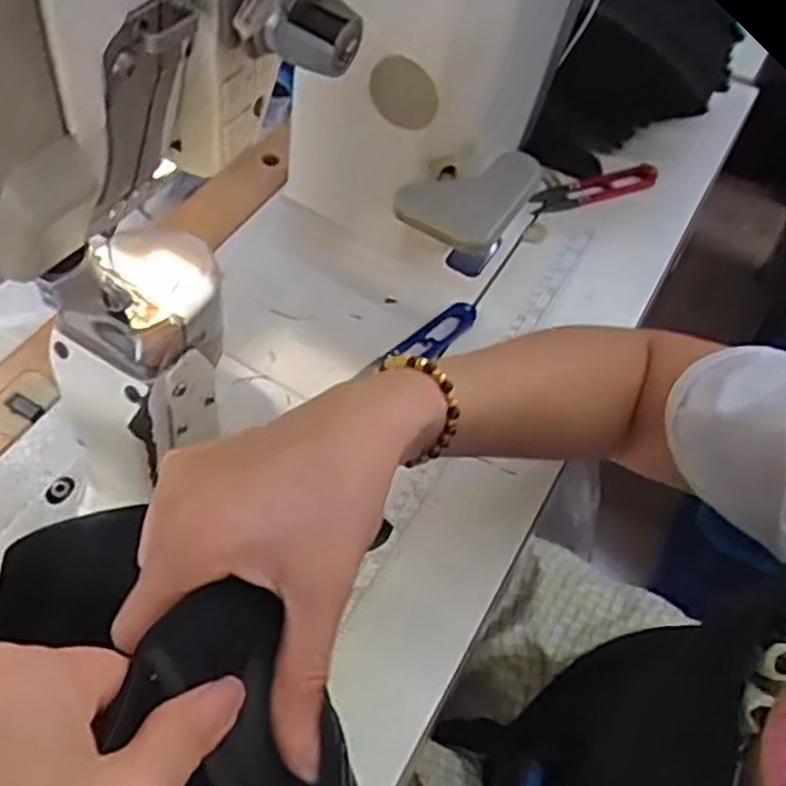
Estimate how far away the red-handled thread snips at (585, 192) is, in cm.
64.0
